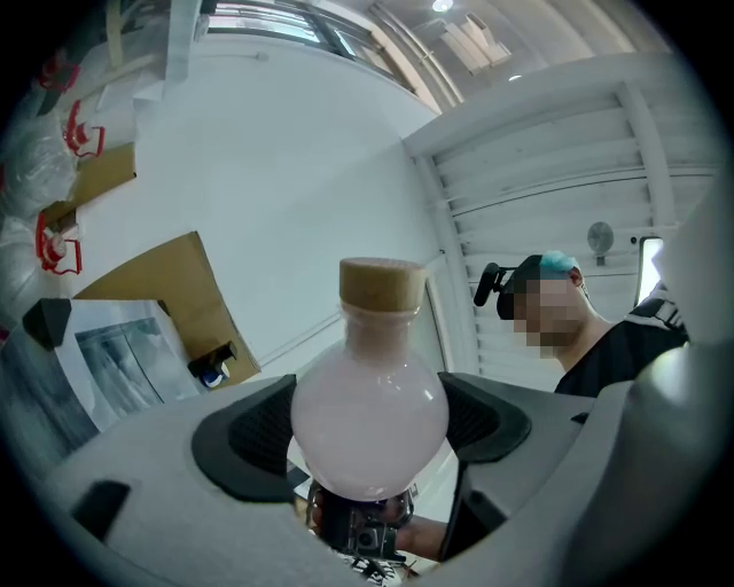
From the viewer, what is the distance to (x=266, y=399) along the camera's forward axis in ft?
0.208

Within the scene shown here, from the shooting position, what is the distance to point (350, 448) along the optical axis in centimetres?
6.2

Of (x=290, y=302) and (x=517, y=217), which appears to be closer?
(x=290, y=302)

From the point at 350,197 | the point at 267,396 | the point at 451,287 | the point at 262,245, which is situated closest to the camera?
the point at 267,396

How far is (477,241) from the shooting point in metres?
1.564

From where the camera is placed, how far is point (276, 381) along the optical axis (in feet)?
0.269

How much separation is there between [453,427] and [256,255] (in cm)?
80.0

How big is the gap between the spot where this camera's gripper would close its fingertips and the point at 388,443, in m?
0.051

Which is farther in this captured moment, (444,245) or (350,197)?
(444,245)

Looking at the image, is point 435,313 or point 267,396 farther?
point 435,313

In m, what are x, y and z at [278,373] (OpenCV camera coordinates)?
(-0.380, 0.348, 0.654)

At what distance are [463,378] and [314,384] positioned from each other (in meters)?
0.078

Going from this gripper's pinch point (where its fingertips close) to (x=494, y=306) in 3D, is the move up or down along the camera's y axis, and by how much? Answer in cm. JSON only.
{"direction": "down", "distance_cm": 11.2}

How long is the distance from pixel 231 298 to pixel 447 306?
1.874 metres

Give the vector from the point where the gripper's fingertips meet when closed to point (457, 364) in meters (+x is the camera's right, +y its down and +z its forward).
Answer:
(1.132, 0.862, 1.852)

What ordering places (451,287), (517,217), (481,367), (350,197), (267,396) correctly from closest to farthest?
(267,396) < (350,197) < (517,217) < (451,287) < (481,367)

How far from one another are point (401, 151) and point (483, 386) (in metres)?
1.892

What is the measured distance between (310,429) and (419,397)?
0.053 metres

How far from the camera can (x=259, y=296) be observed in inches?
25.72

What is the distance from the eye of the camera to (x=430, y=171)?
1434 millimetres

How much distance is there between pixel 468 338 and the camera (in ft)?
5.966

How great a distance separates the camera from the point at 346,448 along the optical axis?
6.2cm

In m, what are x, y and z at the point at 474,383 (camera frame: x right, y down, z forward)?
(0.053, 0.046, 0.073)

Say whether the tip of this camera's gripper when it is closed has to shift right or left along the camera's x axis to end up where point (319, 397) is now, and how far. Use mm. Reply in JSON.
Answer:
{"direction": "left", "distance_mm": 30}

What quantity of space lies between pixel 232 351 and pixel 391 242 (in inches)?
43.25

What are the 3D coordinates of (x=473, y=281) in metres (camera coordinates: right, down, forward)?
(1.190, -0.120, 1.769)

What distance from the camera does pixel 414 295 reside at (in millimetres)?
69
